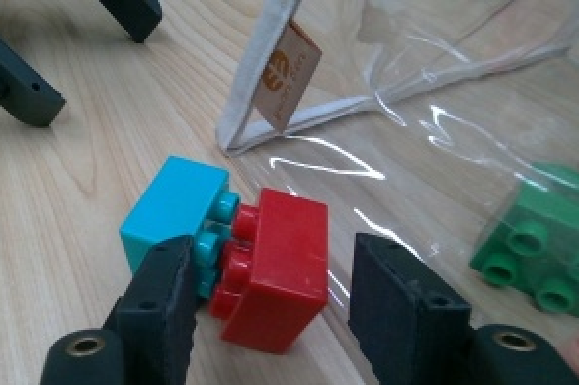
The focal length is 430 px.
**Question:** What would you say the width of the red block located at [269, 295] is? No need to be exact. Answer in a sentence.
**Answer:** A grasp on the red block located at [269, 295] requires a jaw opening of about 1 inch.

